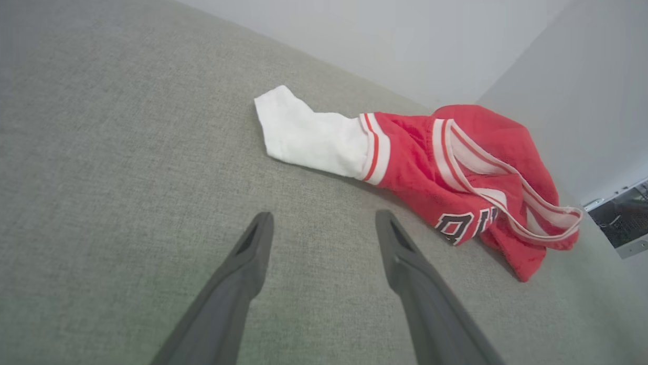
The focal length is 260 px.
[INFO] the spot at 138,243 distance from lens: 14.3 cm.
[INFO] larger camera distance the spot at 280,287 or the spot at 439,241: The spot at 439,241.
[INFO] the spot at 473,115 depth estimate: 27.9 cm.
[INFO] the spot at 196,201 depth estimate: 16.6 cm.
[INFO] the spot at 280,69 distance to camera: 30.0 cm.
[INFO] Euclidean the spot at 473,115–the spot at 196,201: 28.5 cm.
[INFO] the spot at 309,238 z-depth: 18.2 cm.
